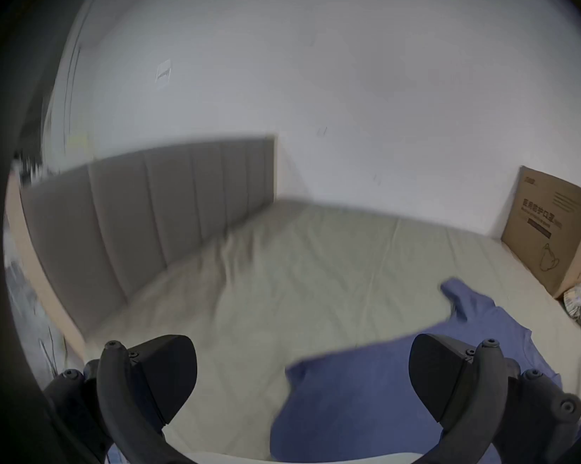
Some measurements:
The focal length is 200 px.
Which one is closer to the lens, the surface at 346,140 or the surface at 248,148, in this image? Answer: The nearer one is the surface at 248,148.
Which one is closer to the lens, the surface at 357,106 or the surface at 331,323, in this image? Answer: The nearer one is the surface at 331,323.
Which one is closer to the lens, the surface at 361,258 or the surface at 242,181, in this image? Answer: The nearer one is the surface at 361,258.
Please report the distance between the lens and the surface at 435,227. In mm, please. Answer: 871 mm, roughly.
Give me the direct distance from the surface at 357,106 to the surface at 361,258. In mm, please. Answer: Close to 802 mm.
